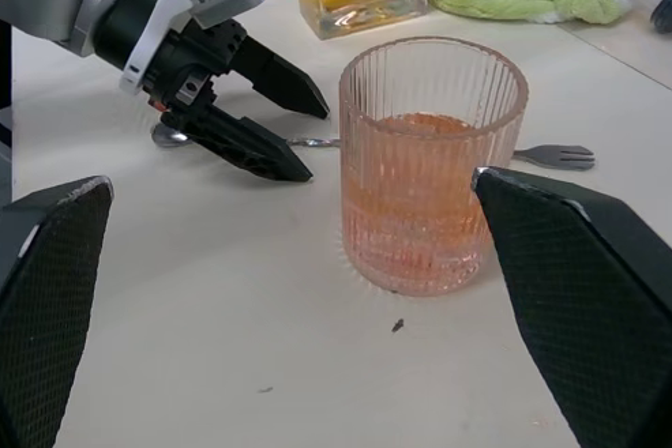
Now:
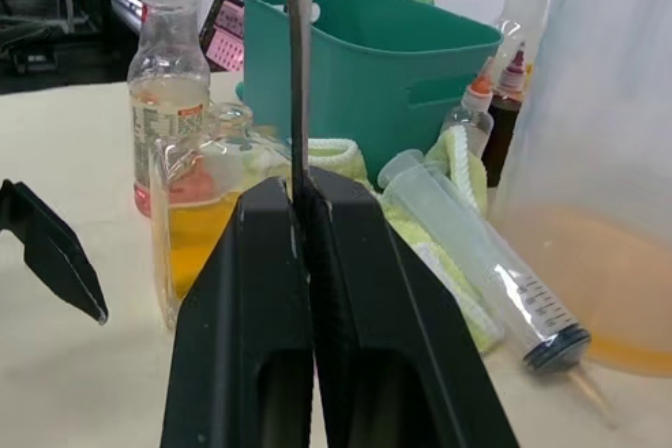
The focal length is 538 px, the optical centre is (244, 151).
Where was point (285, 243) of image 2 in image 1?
on the gripper
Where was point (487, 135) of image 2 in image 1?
out of view
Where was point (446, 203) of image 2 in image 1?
out of view
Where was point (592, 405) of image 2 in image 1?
out of view
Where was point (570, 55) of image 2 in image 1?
out of view
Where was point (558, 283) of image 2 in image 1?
out of view
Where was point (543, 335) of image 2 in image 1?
out of view
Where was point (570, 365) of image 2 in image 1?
out of view
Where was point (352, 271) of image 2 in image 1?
on the gripper
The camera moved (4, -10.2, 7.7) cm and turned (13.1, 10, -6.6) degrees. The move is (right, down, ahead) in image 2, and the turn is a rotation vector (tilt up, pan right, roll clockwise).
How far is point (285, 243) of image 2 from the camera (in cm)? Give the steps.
Same point in image 1: it moves with the camera, so can't triangulate
Estimated depth ≈ 6.9 cm
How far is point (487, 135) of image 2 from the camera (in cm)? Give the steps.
Same point in image 1: out of view, so can't triangulate
Estimated depth ≈ 45.7 cm
